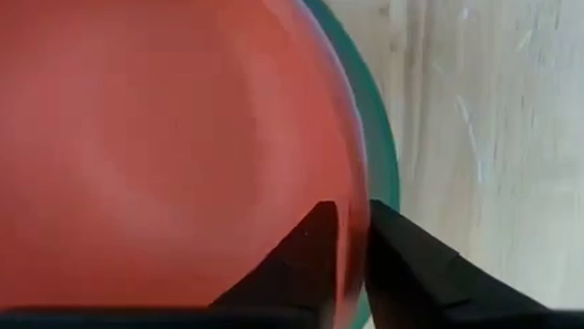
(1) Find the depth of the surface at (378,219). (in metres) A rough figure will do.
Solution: 0.09 m
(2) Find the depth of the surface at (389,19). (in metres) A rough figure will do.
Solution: 0.19 m
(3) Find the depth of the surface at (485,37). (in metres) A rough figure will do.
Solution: 0.18 m
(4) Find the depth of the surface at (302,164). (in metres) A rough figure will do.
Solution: 0.13 m
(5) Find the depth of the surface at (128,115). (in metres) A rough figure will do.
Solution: 0.14 m
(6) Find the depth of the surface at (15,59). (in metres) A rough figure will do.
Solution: 0.13 m
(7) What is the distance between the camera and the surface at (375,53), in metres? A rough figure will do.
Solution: 0.19 m
